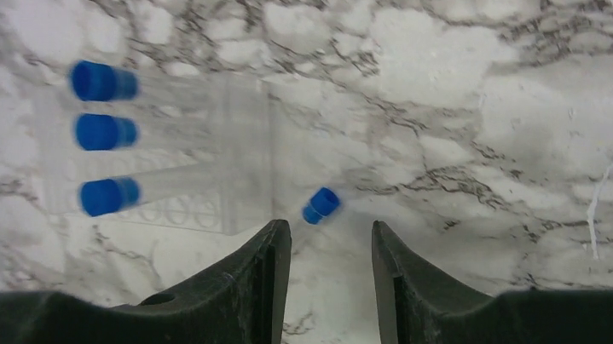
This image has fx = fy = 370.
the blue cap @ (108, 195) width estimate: 0.012 m
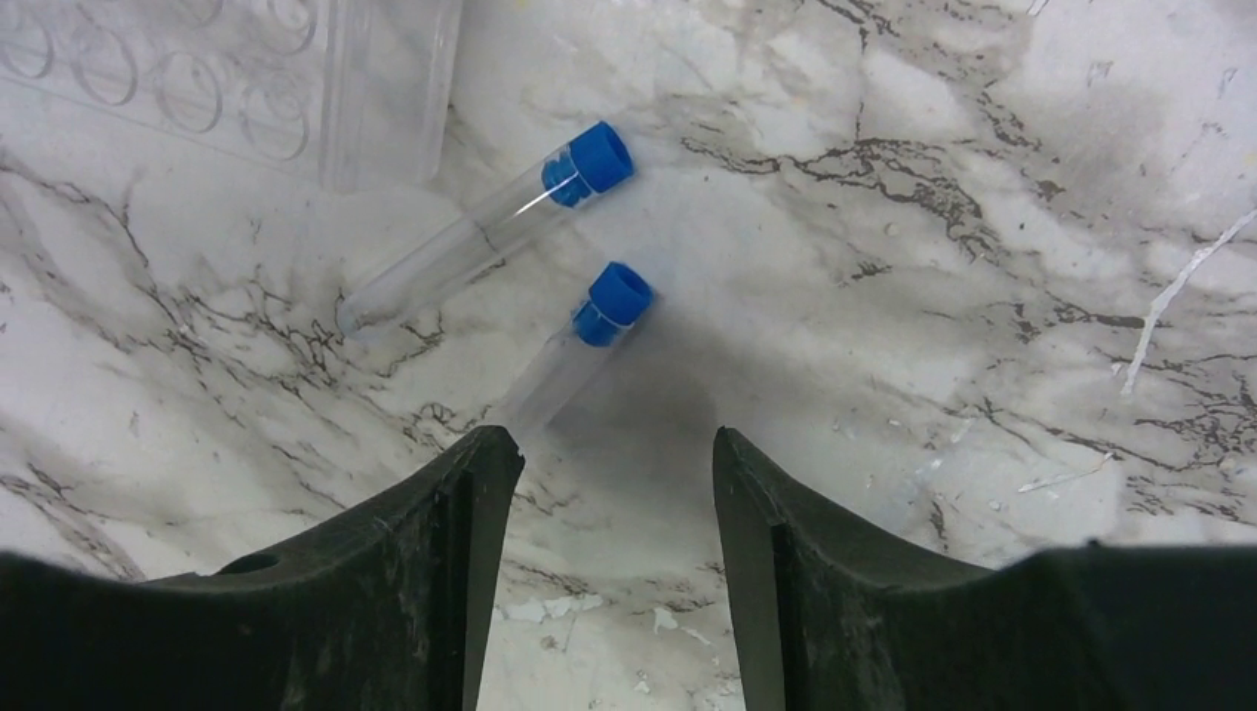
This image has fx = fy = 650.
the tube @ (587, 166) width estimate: 0.013 m
